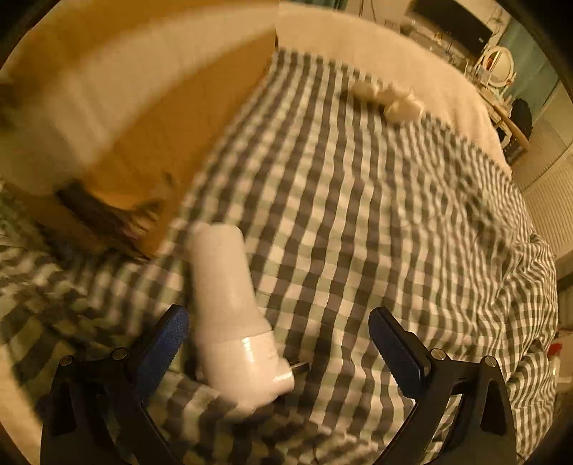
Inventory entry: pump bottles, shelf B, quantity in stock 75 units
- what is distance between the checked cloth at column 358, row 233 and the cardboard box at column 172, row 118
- 14.3 cm.
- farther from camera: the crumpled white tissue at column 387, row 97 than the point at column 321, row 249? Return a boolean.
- True
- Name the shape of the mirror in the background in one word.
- Round
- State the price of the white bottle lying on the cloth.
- Can't tell from the photo
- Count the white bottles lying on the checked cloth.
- There is one white bottle on the checked cloth.
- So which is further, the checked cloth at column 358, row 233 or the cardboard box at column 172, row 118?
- The checked cloth.
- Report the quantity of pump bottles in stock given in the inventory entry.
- The entry lists 75 units in stock.
